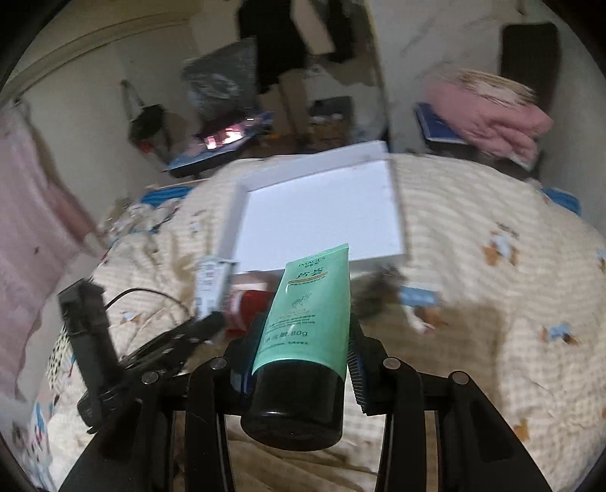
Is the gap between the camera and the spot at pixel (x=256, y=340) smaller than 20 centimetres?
yes
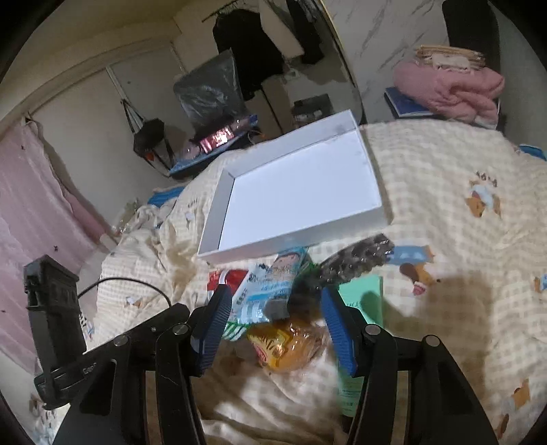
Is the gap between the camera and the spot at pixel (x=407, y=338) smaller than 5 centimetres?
no
